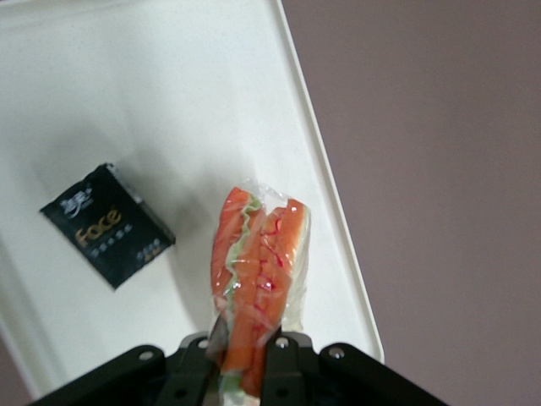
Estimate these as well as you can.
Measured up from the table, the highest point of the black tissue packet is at 3 cm.
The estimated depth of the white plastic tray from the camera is 25 cm.
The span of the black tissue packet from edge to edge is 7 cm.
